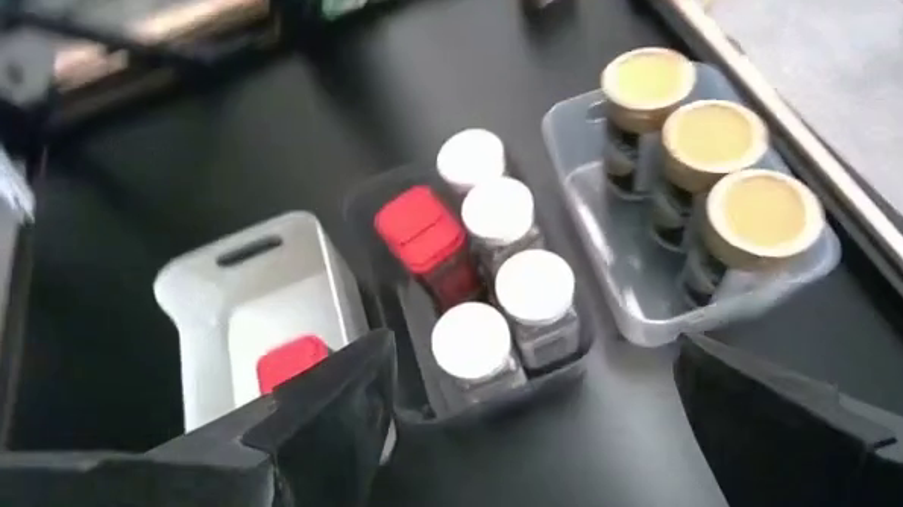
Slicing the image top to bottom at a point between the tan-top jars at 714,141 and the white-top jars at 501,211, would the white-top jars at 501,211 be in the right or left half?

left

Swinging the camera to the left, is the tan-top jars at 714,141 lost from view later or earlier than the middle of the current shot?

earlier

